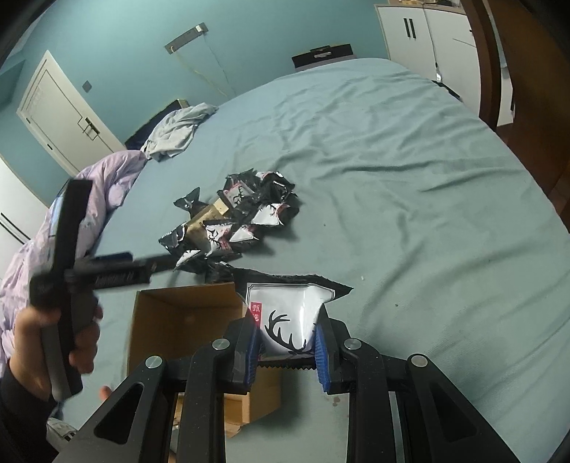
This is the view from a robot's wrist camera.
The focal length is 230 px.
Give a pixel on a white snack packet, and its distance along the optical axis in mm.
289,314, 103 mm
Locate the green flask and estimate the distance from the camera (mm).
No green flask in view, so I can't say.
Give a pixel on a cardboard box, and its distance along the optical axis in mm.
183,325, 284 mm
